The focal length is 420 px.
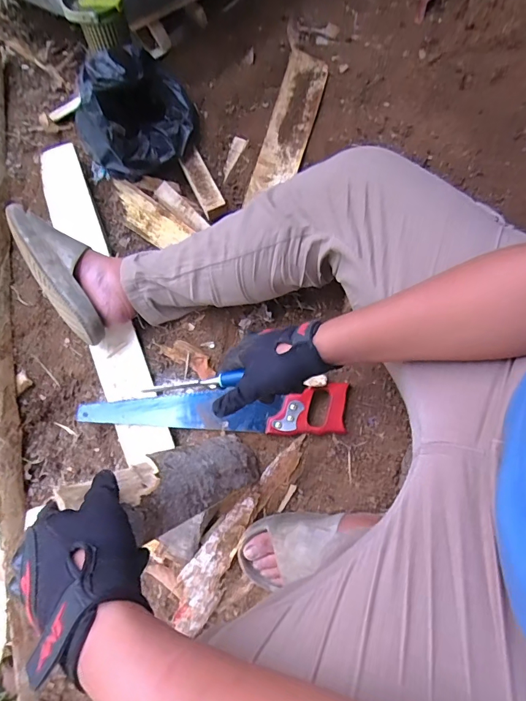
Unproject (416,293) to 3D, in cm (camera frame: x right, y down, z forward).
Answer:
(14.8, -5.5, 40.0)

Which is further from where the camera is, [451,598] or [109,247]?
[109,247]

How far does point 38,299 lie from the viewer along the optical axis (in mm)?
838

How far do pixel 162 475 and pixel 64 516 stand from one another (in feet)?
0.512

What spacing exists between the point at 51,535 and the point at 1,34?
1.369 meters

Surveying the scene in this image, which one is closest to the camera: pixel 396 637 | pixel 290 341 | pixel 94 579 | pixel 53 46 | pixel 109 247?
pixel 94 579

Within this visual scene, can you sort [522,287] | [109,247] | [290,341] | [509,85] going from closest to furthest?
[522,287]
[290,341]
[509,85]
[109,247]

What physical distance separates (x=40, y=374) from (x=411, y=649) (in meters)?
0.781

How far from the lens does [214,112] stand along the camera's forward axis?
88.6 centimetres

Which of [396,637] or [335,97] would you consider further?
[335,97]

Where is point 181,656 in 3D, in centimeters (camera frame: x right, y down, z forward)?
(-4.5, 17.1, 23.2)

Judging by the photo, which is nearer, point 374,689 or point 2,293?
point 374,689

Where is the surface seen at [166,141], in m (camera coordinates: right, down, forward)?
(-0.192, -0.417, 0.826)

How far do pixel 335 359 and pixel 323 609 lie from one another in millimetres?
232

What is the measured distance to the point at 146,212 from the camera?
845 mm

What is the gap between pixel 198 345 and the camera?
29.67 inches

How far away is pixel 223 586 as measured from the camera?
2.154 ft

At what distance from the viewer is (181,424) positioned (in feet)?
2.323

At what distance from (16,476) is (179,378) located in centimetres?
35.5

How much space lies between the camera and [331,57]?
893 millimetres

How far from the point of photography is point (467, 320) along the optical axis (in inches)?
15.32

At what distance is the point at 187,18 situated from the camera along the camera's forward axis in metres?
0.958

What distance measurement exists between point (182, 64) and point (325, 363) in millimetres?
940
